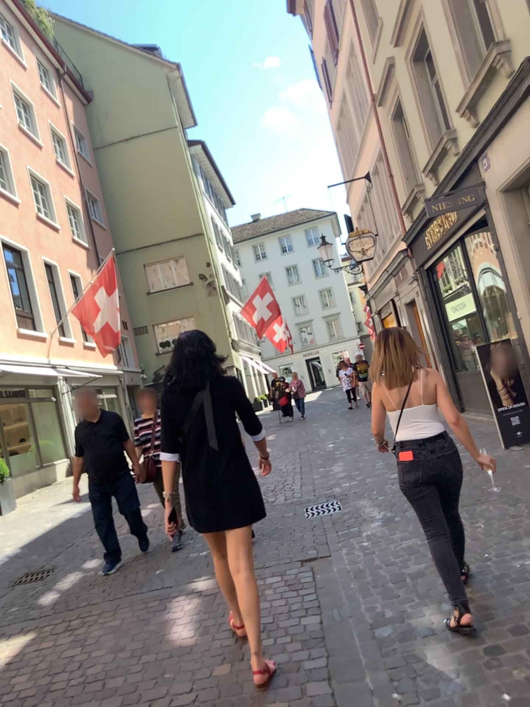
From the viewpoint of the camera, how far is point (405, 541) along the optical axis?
14.1ft

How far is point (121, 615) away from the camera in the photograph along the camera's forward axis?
3986 mm

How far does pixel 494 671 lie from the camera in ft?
7.84

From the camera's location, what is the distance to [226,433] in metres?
2.90

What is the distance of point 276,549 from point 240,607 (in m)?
1.96

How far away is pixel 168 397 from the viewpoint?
299cm

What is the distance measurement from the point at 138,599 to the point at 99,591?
57 centimetres

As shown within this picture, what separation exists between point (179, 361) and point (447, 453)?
1446 mm

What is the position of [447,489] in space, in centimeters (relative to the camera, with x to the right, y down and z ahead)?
(92, 70, 298)

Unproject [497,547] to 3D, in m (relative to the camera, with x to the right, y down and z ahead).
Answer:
(1.48, 1.26, 3.77)

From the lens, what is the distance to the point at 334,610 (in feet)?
11.1

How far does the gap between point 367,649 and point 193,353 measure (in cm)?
167

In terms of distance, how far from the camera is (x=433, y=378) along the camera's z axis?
10.1 feet

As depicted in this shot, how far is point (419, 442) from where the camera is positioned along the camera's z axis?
9.97 ft

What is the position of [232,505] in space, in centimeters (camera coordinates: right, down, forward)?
(-17, 75, 284)

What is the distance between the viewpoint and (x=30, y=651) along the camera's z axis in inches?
143

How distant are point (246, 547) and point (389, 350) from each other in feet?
4.06
